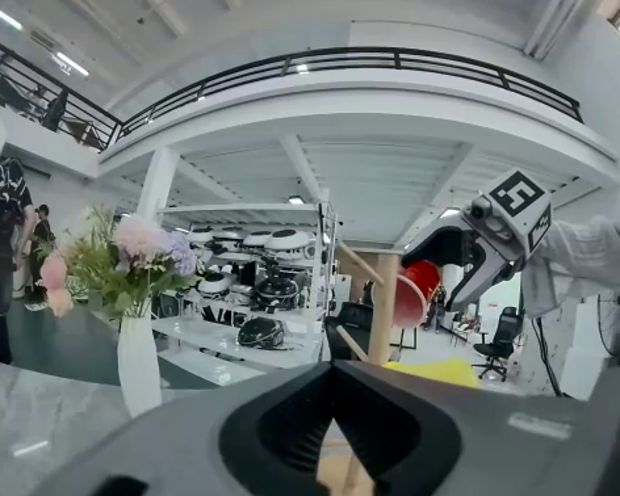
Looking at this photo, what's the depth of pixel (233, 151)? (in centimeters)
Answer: 257
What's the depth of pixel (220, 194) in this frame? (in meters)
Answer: 3.75
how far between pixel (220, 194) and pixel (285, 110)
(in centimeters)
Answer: 267
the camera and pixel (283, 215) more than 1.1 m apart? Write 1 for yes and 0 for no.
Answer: 1
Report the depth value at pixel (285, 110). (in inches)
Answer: 63
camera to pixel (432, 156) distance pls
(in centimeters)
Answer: 204
